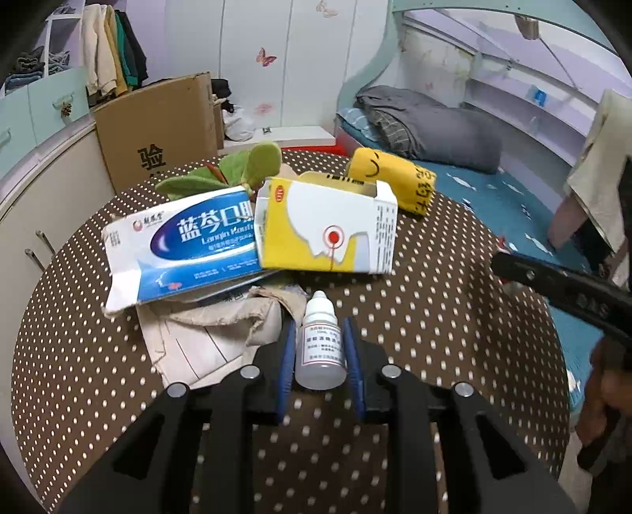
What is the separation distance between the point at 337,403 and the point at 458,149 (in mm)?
1406

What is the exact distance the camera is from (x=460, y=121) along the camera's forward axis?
1.03 m

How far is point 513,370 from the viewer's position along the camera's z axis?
127mm

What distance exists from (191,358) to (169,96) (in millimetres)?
864

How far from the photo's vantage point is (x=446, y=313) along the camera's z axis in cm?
16.2

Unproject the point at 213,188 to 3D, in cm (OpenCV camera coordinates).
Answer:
(-9.4, -6.8, 19.5)

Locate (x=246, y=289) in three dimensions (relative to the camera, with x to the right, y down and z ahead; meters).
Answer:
(-0.045, 0.015, 0.147)

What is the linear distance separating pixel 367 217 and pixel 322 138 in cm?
131.5

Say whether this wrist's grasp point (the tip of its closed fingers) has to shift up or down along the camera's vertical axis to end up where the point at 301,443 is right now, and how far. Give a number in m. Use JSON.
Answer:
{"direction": "down", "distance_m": 0.057}

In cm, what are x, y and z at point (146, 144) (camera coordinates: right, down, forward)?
(-62.8, -44.1, 64.5)

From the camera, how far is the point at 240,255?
14.6cm

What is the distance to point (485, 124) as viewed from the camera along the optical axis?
105.5cm

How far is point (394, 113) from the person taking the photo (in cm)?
104.2

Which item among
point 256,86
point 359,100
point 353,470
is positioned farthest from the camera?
point 359,100

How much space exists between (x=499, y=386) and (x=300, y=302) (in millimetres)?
155

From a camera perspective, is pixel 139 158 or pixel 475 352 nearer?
pixel 475 352

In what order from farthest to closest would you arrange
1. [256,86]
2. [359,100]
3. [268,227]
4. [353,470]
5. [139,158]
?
[359,100], [256,86], [139,158], [268,227], [353,470]

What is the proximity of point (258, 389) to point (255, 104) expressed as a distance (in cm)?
161.6

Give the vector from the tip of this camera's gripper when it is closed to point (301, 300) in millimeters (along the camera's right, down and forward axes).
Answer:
(-9, -13, 14)

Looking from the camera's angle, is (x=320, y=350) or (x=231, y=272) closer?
(x=320, y=350)

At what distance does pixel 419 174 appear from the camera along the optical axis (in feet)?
0.70

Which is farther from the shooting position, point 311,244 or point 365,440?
point 311,244

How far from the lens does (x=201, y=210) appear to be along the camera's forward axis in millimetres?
151

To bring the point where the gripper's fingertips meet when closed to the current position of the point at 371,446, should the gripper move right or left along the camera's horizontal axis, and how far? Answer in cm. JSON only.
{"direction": "right", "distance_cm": 2.9}

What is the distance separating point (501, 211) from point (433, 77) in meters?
1.26

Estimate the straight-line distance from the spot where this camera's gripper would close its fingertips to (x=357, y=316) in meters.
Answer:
0.04

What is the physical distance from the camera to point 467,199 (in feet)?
2.94
